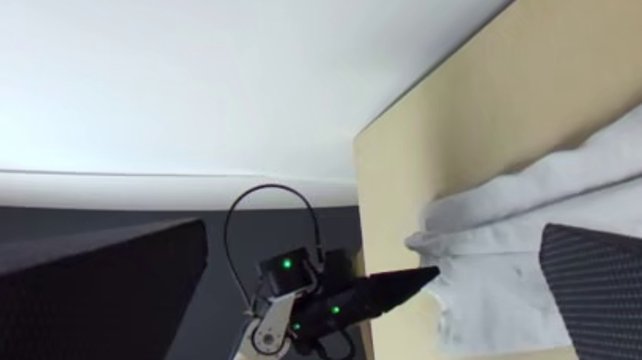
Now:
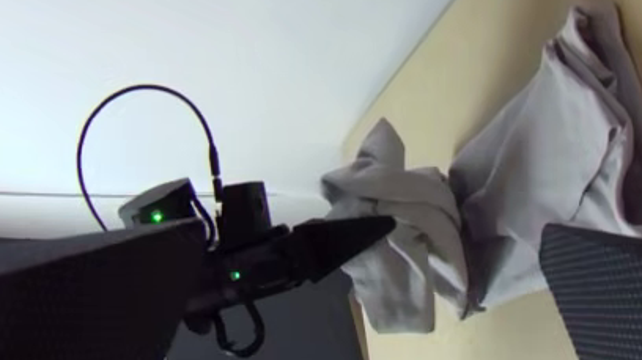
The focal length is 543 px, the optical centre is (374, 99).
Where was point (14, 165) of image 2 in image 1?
[14, 147]
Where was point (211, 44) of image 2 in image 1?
[224, 47]
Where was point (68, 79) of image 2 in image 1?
[69, 76]
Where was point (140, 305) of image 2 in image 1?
on the gripper
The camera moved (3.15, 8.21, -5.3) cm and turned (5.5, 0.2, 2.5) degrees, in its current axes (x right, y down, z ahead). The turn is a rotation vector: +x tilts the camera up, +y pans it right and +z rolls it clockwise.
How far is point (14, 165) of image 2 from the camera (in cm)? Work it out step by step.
Match in image 1: (14, 147)
Lens distortion: too large to triangulate
Estimated depth ~ 100.0 cm
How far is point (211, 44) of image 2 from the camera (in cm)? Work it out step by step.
Match in image 1: (224, 47)
Lens distortion: small
Corrected for the turn = (224, 47) rotated by (-5.5, -0.2, -2.5) degrees = (222, 106)
Shift in y = 106 - 44 = 62 px
Pixels from centre = 106 - 99 = 7 px
Depth = (focal length * move down - pixels from centre * move ahead) / shift = (543 * 8.21 - 7 * (-5.3)) / 62 = (4458.03 - (-37.1)) / 62 = 4495.13 / 62 = 72.5 cm
